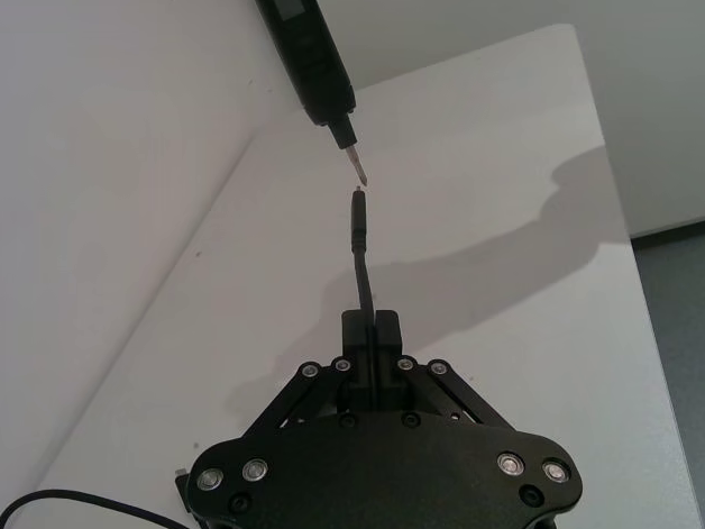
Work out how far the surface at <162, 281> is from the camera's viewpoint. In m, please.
Around 0.537 metres.
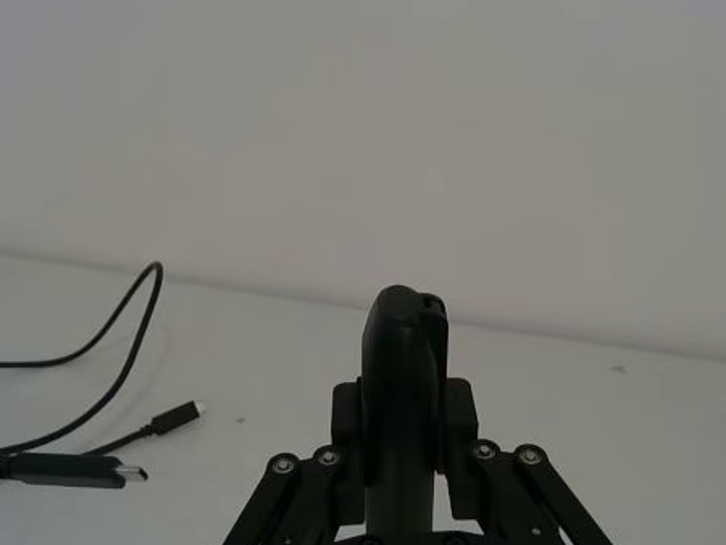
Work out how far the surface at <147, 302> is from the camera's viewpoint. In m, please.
Around 0.547 metres.
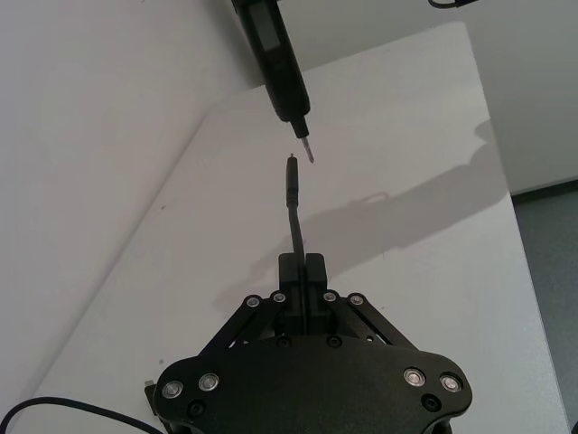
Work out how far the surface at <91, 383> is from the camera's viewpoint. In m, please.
Around 0.324 metres.
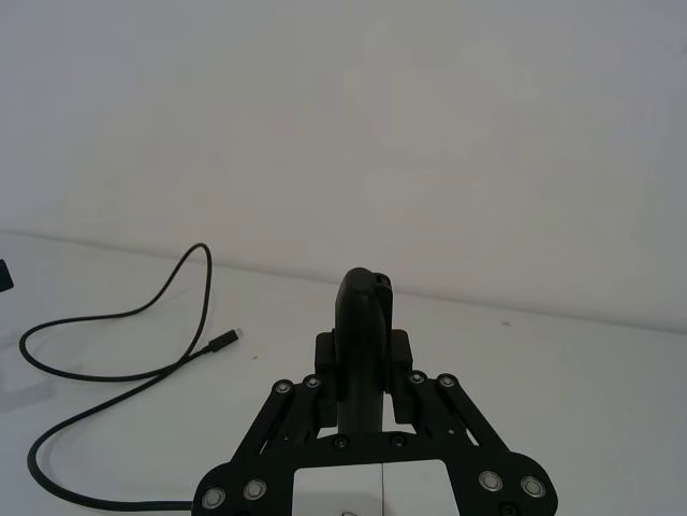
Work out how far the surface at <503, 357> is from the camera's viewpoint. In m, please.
Around 0.432 metres.
